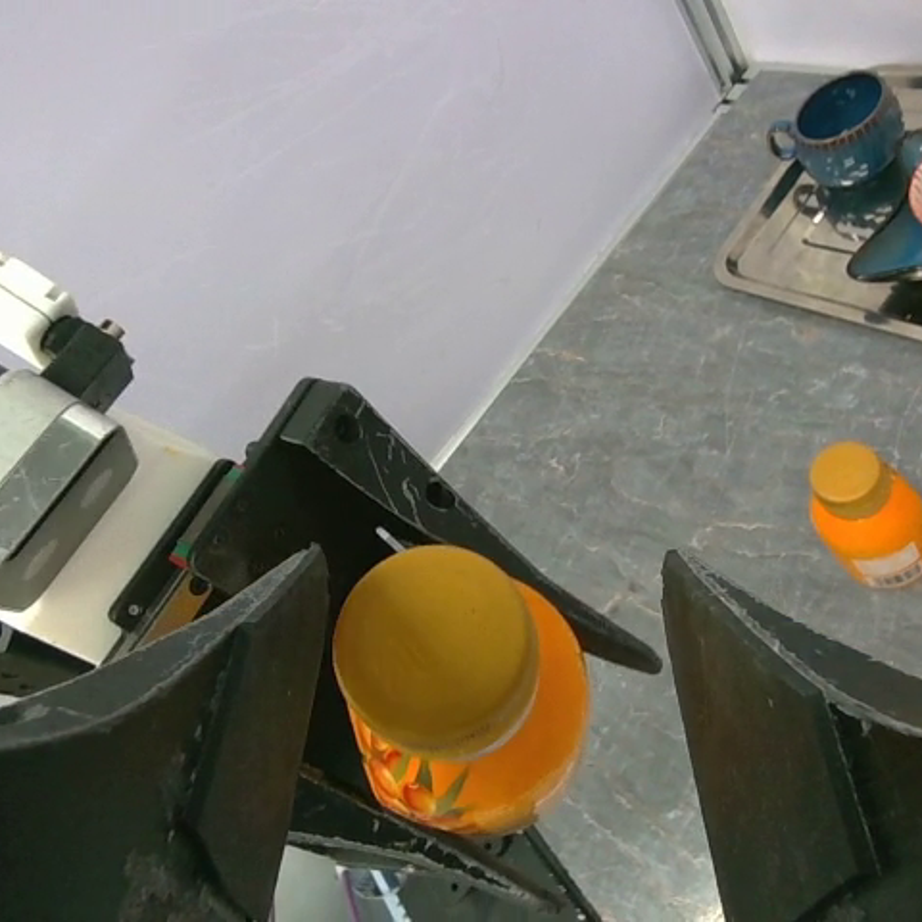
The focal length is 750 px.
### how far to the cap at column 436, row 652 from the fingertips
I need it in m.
Something like 0.020 m.

